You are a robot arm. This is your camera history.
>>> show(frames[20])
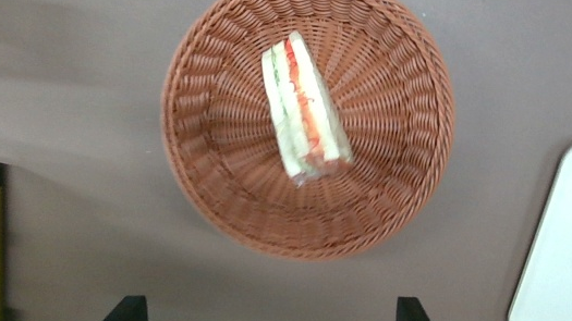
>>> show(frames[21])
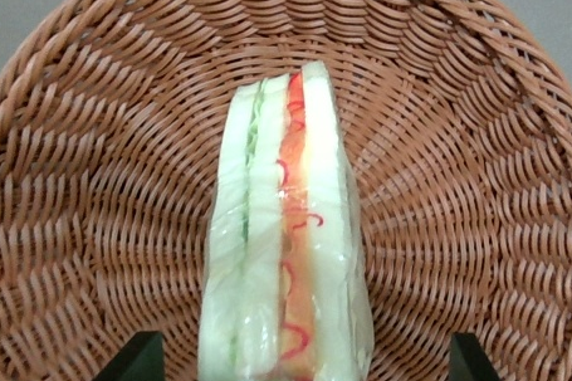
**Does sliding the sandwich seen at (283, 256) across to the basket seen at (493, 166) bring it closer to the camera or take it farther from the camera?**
farther

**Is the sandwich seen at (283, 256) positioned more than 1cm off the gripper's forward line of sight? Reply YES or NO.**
YES.

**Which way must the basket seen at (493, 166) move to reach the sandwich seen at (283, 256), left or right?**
left

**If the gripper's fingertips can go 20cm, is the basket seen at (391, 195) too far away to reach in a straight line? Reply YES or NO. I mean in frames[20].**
YES.

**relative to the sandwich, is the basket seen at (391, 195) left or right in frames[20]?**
right

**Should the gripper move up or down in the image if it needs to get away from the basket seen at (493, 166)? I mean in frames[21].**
down

